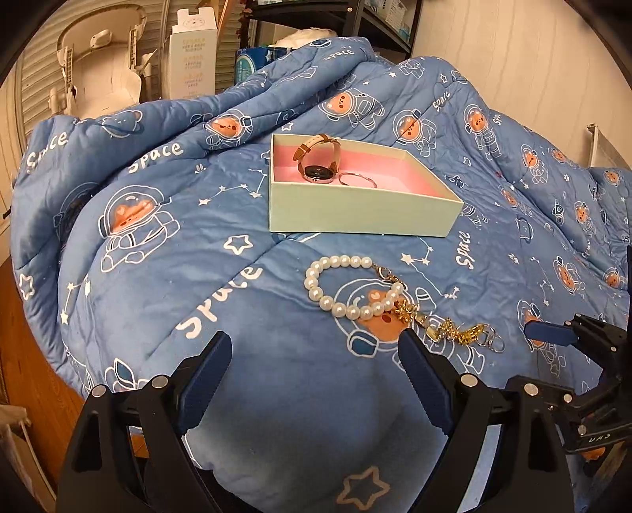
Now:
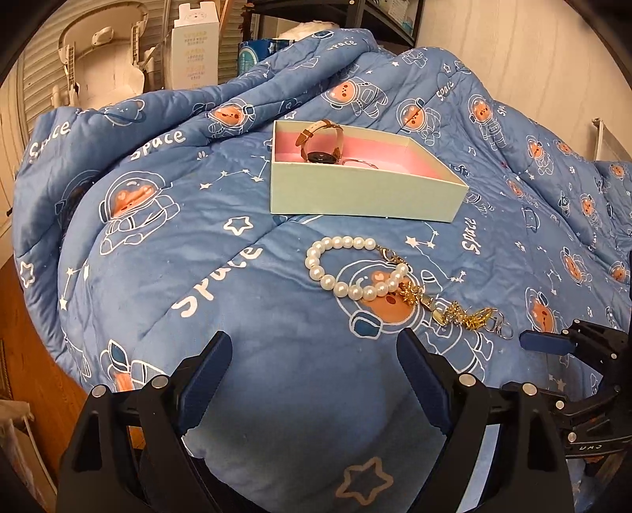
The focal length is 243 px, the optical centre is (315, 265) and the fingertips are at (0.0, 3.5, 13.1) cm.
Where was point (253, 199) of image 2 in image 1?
[252, 215]
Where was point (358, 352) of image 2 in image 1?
[356, 370]
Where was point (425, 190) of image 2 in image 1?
[420, 206]
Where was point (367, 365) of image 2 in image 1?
[365, 381]
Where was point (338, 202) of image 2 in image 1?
[335, 220]
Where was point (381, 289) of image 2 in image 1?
[377, 308]
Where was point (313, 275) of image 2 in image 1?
[312, 296]
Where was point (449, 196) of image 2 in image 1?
[444, 212]
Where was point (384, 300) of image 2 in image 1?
[380, 318]
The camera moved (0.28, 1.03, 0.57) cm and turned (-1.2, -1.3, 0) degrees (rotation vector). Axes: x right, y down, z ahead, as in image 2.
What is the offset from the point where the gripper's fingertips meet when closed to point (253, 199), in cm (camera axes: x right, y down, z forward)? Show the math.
Match in image 1: (252, 215)
Lens distortion: too large to triangulate
Depth by eye: about 21.0 cm
Right of the camera: about -5.7 cm
Down from the camera: about -6.1 cm
Offset = (right, down, depth) - fingertips = (-5.7, -6.1, 21.0) - (0.0, 3.5, 13.1) = (-5.7, -9.6, 7.9) cm
If I closed now, would that point be between the fingertips? no
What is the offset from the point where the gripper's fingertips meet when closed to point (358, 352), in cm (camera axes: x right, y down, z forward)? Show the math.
Match in image 1: (356, 370)
Lens distortion: too large to triangulate
Depth by eye: about 12.4 cm
Right of the camera: about 2.3 cm
Down from the camera: about 4.7 cm
Offset = (right, down, depth) - fingertips = (2.3, 4.7, 12.4) - (0.0, 3.5, 13.1) = (2.3, 1.2, -0.7) cm
If I closed now, would that point be between the fingertips? maybe
